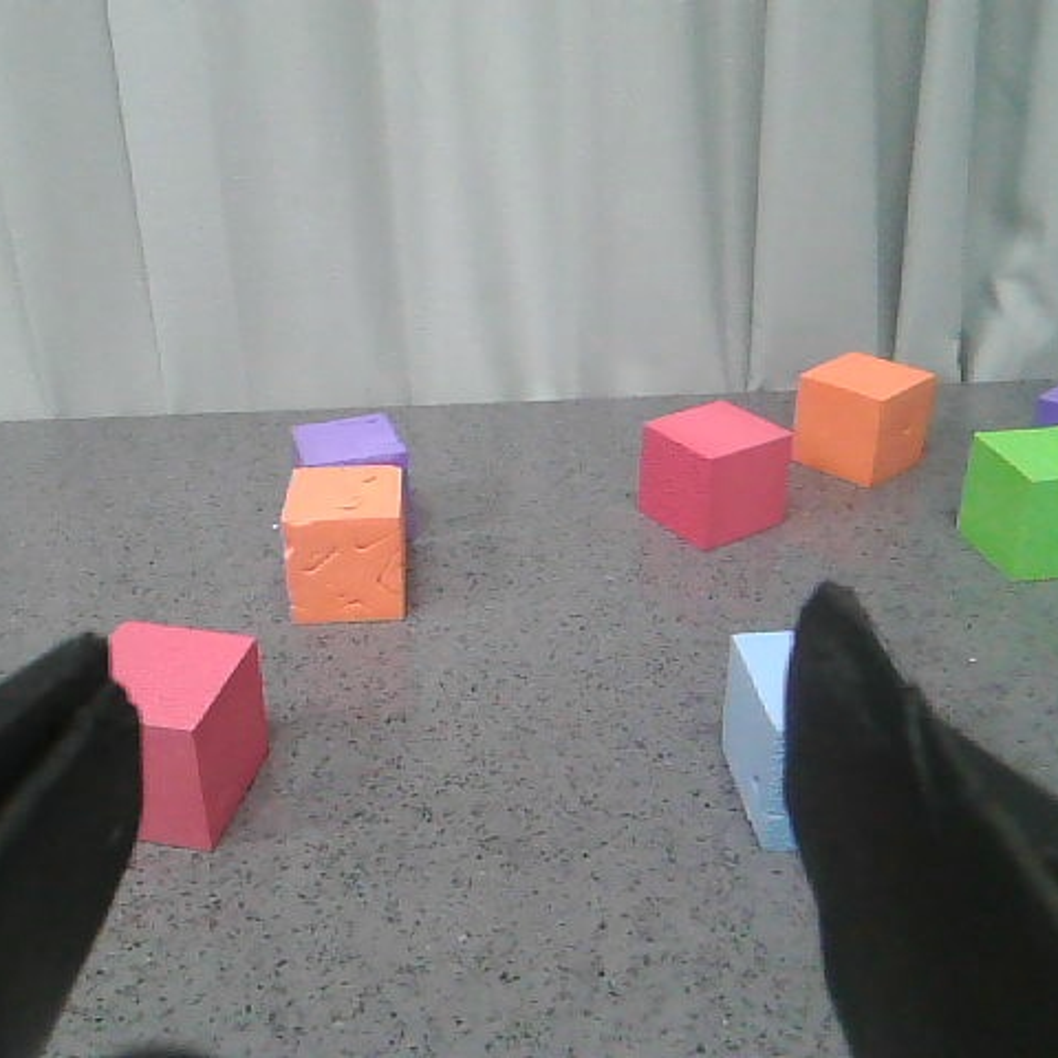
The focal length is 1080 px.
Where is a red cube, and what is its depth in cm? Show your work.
Position in the image: (713, 486)
Opposite edges: (640, 474), (787, 474)
Apparent size = 787 - 640 = 147 px
True size ≈ 8.5 cm
Depth = focal length × true size / apparent size = 1080 × 8.5 / 147 = 62.4 cm
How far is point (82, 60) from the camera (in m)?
0.726
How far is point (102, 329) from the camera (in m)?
0.802
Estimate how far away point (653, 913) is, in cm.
39.8
